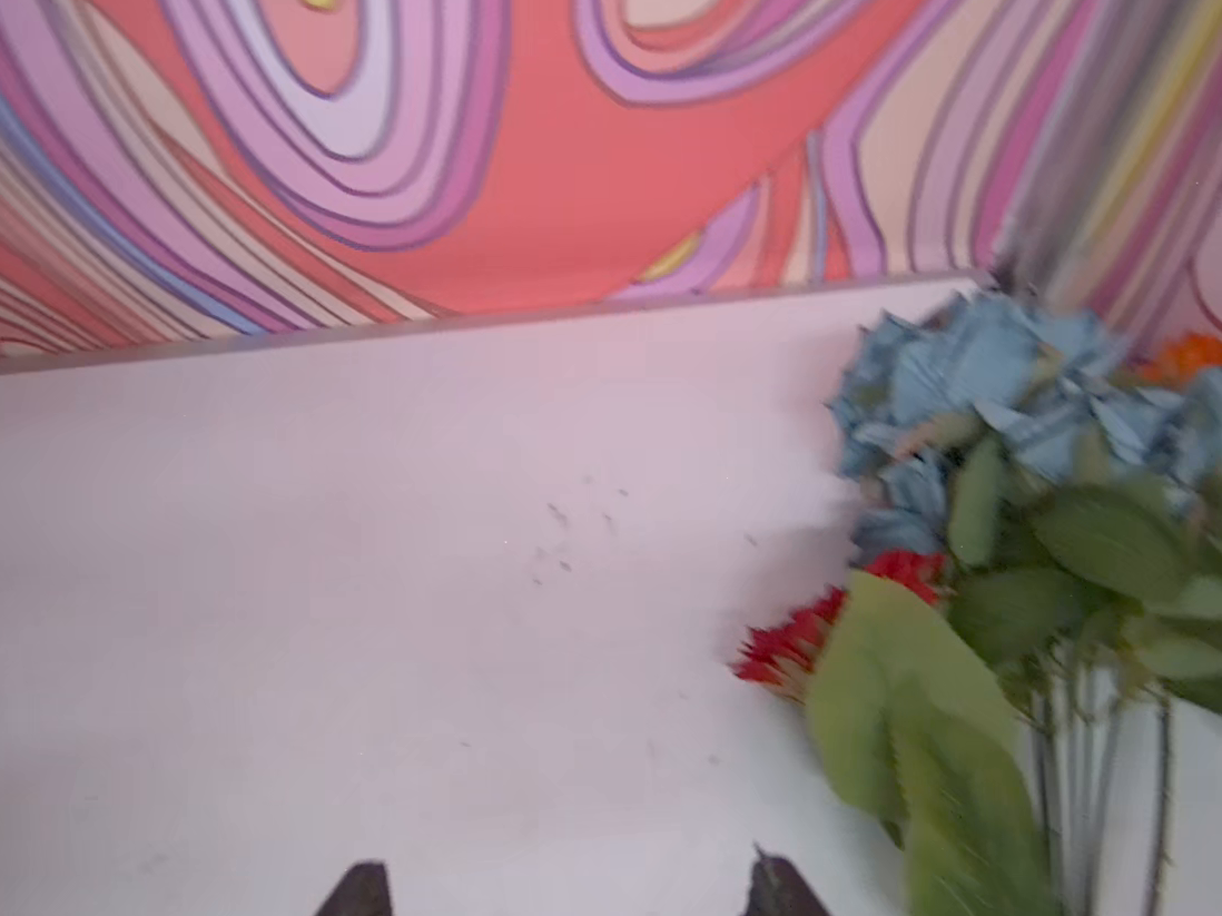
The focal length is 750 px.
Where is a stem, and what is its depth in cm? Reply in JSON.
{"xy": [1162, 825], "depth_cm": 29.3}
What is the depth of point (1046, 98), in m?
0.468
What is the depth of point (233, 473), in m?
0.431
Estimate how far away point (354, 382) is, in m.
0.475
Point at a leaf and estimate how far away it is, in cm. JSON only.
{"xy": [1103, 538], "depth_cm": 26.6}
